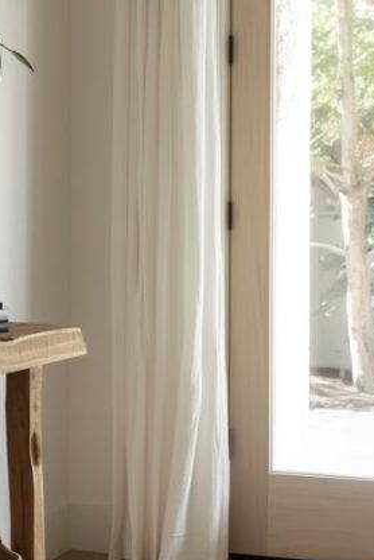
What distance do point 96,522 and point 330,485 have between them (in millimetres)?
773

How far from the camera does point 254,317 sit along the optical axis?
4655 millimetres

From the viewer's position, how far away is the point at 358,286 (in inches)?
179

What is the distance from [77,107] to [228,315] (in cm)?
82

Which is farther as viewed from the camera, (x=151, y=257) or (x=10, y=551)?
(x=151, y=257)

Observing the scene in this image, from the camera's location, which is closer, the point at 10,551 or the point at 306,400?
the point at 10,551

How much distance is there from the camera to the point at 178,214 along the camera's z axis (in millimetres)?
4513

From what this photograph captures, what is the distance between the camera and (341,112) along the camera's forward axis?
454 centimetres

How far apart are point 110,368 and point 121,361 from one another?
0.50 ft

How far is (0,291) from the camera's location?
14.2ft

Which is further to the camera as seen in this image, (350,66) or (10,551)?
(350,66)

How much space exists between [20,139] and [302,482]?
1.35 m

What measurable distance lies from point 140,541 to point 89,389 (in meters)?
0.53

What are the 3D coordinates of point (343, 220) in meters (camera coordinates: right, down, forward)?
(0.47, -0.18, 4.55)

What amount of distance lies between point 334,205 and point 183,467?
91cm

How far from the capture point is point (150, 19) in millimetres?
4494

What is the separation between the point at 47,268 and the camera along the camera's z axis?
4.66 meters

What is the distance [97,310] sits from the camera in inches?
189

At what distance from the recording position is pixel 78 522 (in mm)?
4842

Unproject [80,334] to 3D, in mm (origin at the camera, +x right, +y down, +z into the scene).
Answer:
(-278, 141, 3883)

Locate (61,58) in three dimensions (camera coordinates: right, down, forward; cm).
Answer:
(-40, -70, 470)
